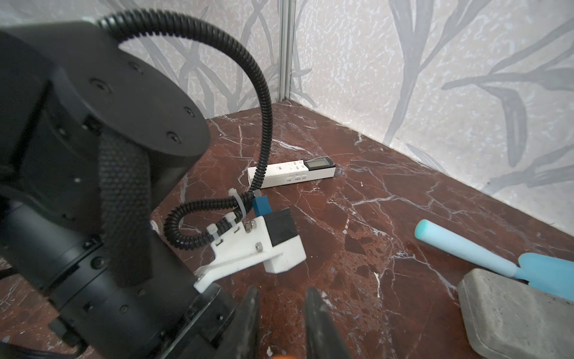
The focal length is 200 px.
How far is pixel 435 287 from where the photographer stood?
226 millimetres

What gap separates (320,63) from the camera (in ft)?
1.910

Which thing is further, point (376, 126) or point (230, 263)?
point (376, 126)

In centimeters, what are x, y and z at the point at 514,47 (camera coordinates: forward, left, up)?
(30.3, -35.3, 18.8)

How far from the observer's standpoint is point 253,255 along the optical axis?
15.0 centimetres

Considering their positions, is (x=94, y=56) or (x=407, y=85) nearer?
(x=94, y=56)

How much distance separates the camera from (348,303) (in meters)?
0.210

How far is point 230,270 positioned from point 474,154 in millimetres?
476

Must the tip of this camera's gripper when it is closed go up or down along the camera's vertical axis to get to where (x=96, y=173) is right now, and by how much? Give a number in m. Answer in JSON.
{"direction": "up", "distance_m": 0.053}

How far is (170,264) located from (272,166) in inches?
9.34

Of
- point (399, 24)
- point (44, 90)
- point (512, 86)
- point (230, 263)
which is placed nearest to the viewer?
point (44, 90)

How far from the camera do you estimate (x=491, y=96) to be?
337 mm

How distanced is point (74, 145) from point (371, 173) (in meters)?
0.396

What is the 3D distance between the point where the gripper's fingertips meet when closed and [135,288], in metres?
0.076

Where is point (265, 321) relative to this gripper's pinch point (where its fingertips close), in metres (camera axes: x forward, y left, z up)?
(0.101, 0.013, -0.076)

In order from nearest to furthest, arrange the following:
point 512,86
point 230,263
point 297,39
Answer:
1. point 230,263
2. point 512,86
3. point 297,39

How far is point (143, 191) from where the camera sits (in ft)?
0.234

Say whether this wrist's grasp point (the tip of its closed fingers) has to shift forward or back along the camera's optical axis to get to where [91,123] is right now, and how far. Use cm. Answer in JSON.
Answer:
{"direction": "back", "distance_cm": 2.8}

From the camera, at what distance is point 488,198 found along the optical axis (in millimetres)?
340

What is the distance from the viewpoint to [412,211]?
1.021 feet

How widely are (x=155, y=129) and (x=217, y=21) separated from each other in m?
0.582

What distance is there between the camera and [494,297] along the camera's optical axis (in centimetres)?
18.6

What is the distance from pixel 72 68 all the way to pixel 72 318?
0.110 meters

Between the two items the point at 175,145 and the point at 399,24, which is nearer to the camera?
the point at 175,145

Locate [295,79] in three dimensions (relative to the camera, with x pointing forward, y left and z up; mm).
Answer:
(683, -55, 322)

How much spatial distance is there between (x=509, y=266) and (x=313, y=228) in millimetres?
224

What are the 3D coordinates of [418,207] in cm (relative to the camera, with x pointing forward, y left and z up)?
(31.9, -22.1, -3.9)
